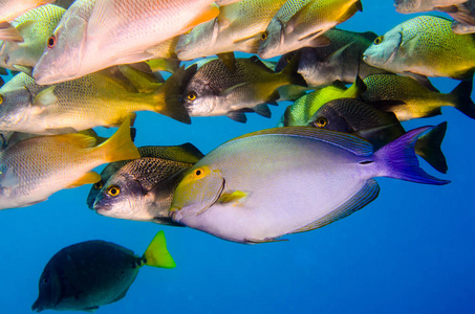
- Can I get the width of the small fish near (289,181)? A rough figure will do.
- Approximately 14 cm.
- What's the 3D distance the small fish near (289,181) to the dark gray fish near (378,128)? A rough figure will do.
- Approximately 25 cm.
- As seen in the photo, which lies farther from the camera: the dark gray fish near (378,128) or the small fish near (289,181)?
- The dark gray fish.
